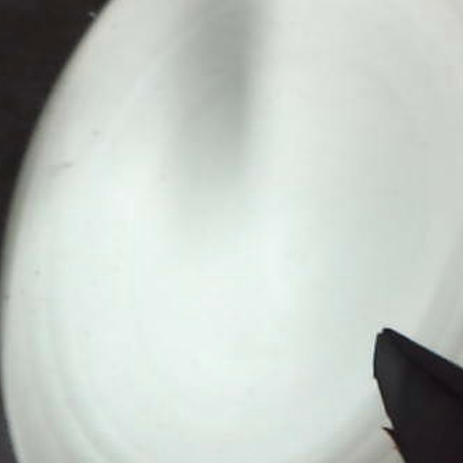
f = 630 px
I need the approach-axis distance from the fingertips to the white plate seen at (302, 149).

roughly 7.7 centimetres

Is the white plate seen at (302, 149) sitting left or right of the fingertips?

right

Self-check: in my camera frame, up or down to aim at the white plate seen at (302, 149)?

up

